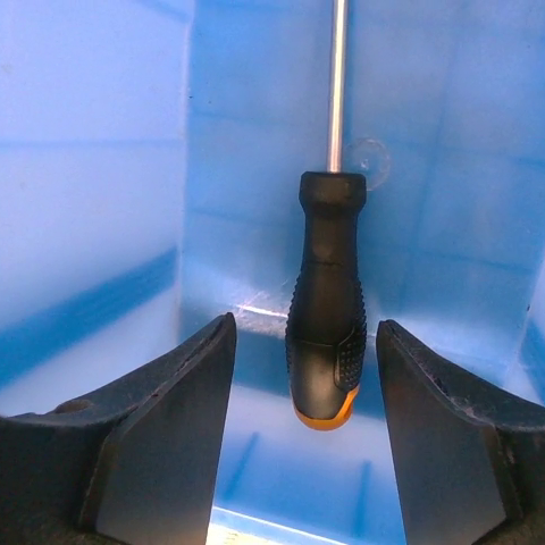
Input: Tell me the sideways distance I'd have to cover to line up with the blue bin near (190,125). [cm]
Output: 4.0 cm left
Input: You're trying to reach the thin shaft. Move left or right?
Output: right
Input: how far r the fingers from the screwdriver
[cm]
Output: 1.6 cm
